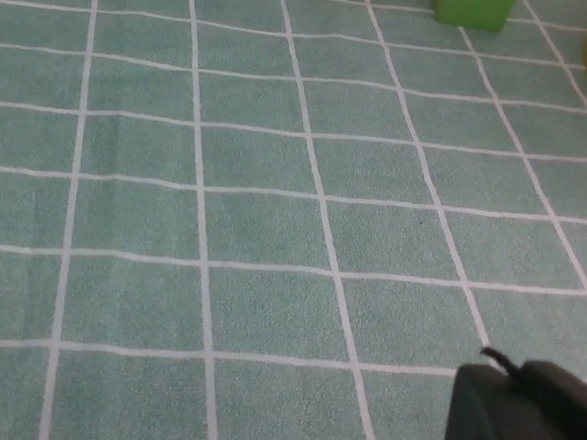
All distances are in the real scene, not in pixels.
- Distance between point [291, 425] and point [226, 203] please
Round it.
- approx. 0.10 metres
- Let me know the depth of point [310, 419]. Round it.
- approx. 0.26 metres
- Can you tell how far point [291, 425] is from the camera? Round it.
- approx. 0.25 metres
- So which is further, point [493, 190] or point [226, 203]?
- point [493, 190]
